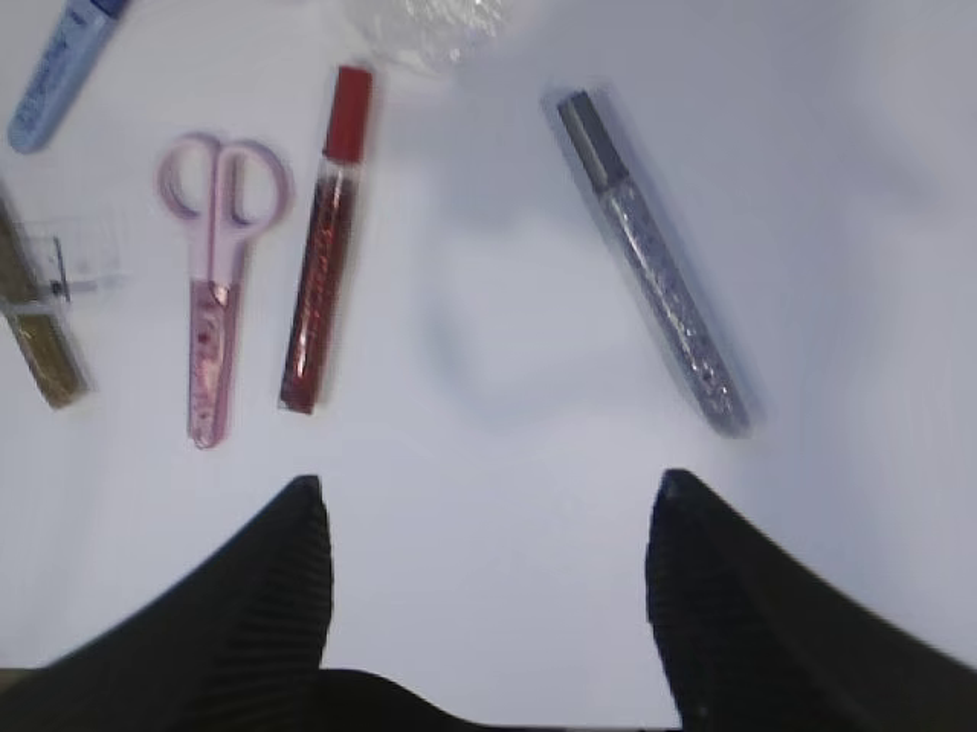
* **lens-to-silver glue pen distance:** 25.7 cm
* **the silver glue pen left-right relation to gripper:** right
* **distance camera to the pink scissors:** 29.3 cm
